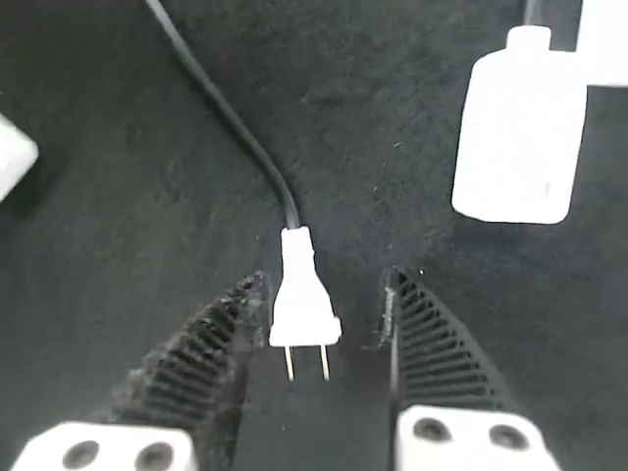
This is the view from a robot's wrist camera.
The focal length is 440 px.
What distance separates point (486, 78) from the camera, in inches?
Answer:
5.1 inches
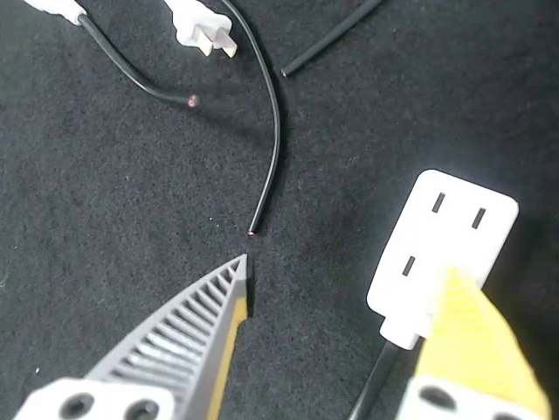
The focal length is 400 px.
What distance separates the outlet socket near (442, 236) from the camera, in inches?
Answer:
4.9 inches
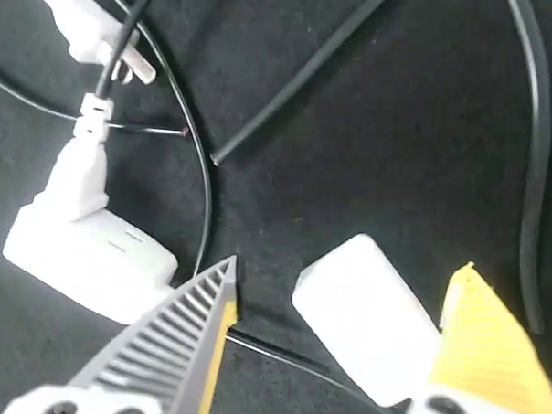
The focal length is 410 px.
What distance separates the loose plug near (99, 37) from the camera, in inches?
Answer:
5.2 inches
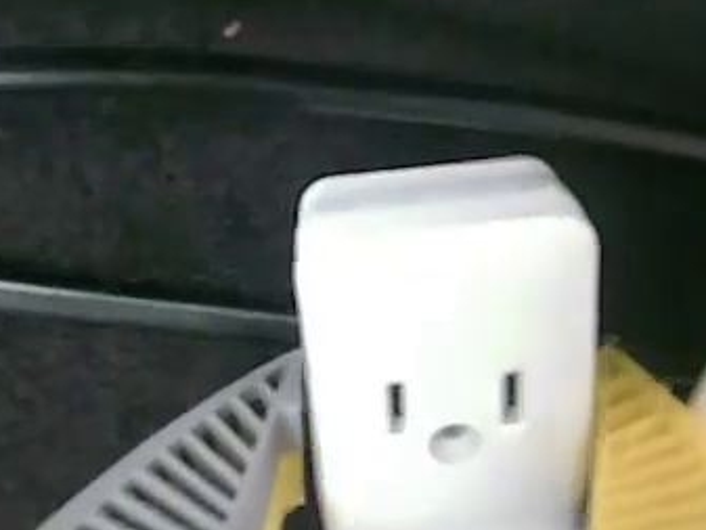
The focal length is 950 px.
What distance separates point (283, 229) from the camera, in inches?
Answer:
4.2 inches
